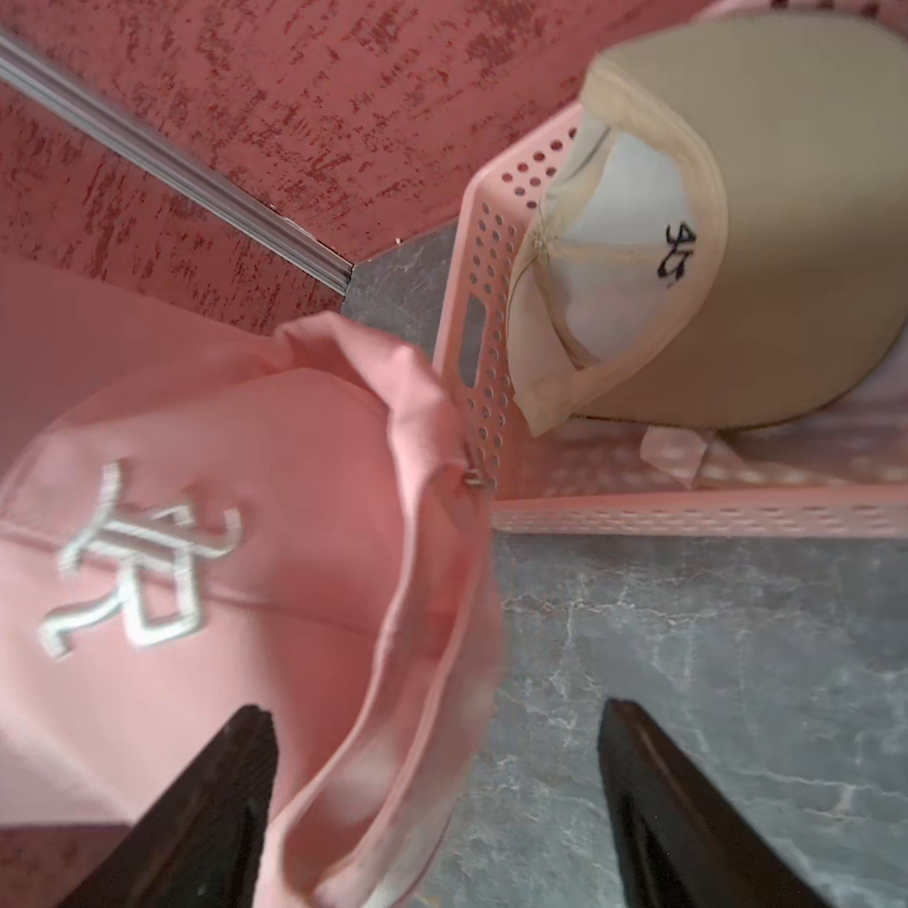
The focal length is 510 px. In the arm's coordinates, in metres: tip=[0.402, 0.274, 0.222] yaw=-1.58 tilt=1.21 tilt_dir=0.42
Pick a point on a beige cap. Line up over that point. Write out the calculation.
Beige cap: pixel (815, 237)
Where the gripper would land: (798, 763)
Offset right in the image ≈ 0.084 m
Offset up in the image ≈ 0.192 m
Image right, in the arm's axes = (cos(yaw), sin(yaw)) = (cos(-1.58), sin(-1.58)) = (-0.009, -1.000)
Image up, in the arm's axes = (-sin(yaw), cos(yaw)) = (1.000, -0.009)
Move = offset right × image right + offset up × image up = 0.084 × (-0.009, -1.000) + 0.192 × (1.000, -0.009) = (0.191, -0.086) m
Target = tip + move = (0.402, 0.274) + (0.191, -0.086) = (0.593, 0.188) m
Length of the move = √(0.191² + (-0.086)²) = 0.209 m
Lined up before the move (within 0.02 m)? 0.209 ≥ 0.02, so no
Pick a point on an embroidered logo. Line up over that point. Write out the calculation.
Embroidered logo: pixel (145, 564)
Where the gripper would land: (798, 763)
Offset right in the image ≈ -0.061 m
Offset up in the image ≈ 0.036 m
Image right, in the arm's axes = (cos(yaw), sin(yaw)) = (cos(-1.58), sin(-1.58)) = (-0.009, -1.000)
Image up, in the arm's axes = (-sin(yaw), cos(yaw)) = (1.000, -0.009)
Move = offset right × image right + offset up × image up = -0.061 × (-0.009, -1.000) + 0.036 × (1.000, -0.009) = (0.037, 0.061) m
Target = tip + move = (0.402, 0.274) + (0.037, 0.061) = (0.439, 0.335) m
Length of the move = √(0.037² + 0.061²) = 0.071 m
Lined up before the move (within 0.02 m)? 0.071 ≥ 0.02, so no
